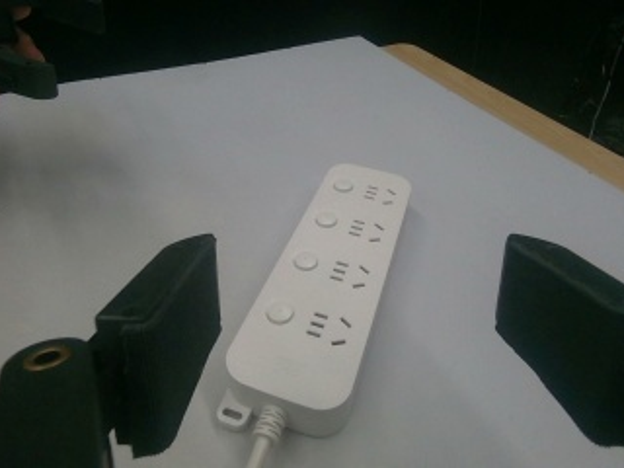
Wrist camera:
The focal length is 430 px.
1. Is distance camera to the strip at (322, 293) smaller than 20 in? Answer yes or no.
yes
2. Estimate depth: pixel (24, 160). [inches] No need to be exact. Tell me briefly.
Somewhere near 15 in.
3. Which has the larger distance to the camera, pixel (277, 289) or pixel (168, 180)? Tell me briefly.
Pixel (168, 180) sits farther back.
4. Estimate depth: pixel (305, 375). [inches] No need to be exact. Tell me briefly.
Roughly 8 in from the viewpoint.
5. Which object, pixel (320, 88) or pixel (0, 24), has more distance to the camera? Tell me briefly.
I think pixel (320, 88).
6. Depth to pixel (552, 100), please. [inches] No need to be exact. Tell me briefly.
The camera is 76 in from pixel (552, 100).
